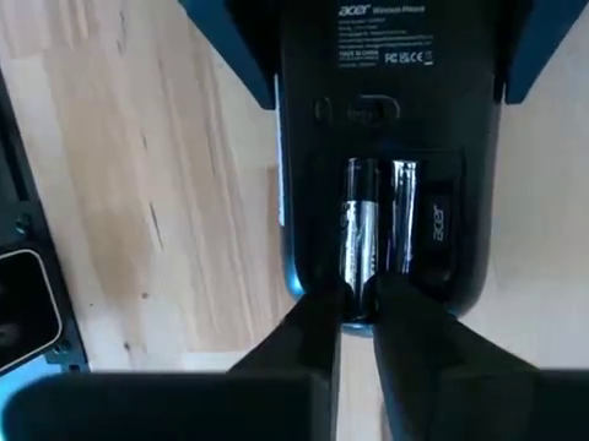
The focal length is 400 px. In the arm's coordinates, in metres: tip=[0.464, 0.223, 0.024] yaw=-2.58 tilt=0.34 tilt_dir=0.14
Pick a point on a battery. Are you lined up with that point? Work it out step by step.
Battery: pixel (354, 239)
Where the gripper would land: (381, 254)
Gap right in the picture: about 0.001 m
Gap up in the picture: about 0.016 m
Picture right, in the arm's axes = (cos(yaw), sin(yaw)) = (cos(-2.58), sin(-2.58)) = (-0.846, -0.533)
Picture up, in the arm's axes = (-sin(yaw), cos(yaw)) = (0.533, -0.846)
Move = gap right * picture right + gap up * picture up = 0.001 * (-0.846, -0.533) + 0.016 * (0.533, -0.846) = (0.008, -0.014) m
New position = tip + move = (0.464, 0.223) + (0.008, -0.014) = (0.472, 0.209) m
Length of the move = sqrt(0.008^2 + (-0.014)^2) = 0.016 m
Lined up (within 0.02 m)? 0.016 < 0.02, so yes
